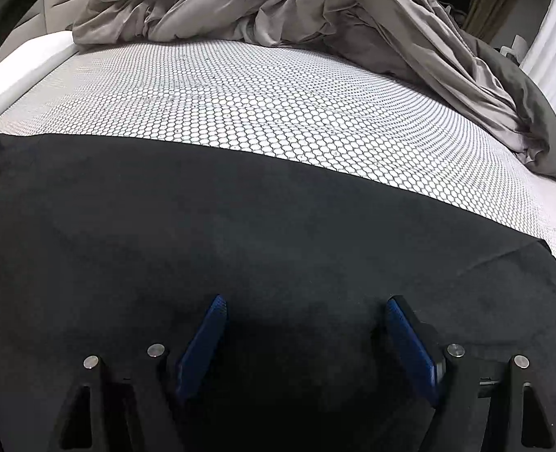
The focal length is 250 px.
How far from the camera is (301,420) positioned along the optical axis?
0.091 metres

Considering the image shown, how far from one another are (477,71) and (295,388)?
0.741 metres

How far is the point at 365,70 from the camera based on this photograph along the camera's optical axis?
1.572 feet

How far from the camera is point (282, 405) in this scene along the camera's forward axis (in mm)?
97

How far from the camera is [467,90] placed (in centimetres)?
41.8

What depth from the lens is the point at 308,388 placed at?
0.339ft

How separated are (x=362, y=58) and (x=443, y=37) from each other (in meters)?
0.218

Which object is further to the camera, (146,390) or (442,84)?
(442,84)

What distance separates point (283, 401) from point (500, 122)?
78.1 centimetres

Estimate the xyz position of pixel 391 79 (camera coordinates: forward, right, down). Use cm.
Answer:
(47.9, 26.2, -35.2)

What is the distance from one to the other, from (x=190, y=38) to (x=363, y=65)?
0.440m

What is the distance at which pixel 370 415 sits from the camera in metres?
0.089

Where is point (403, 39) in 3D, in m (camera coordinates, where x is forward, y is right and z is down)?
(0.379, 0.258, -0.409)

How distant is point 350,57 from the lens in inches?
20.20

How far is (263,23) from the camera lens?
1.454ft

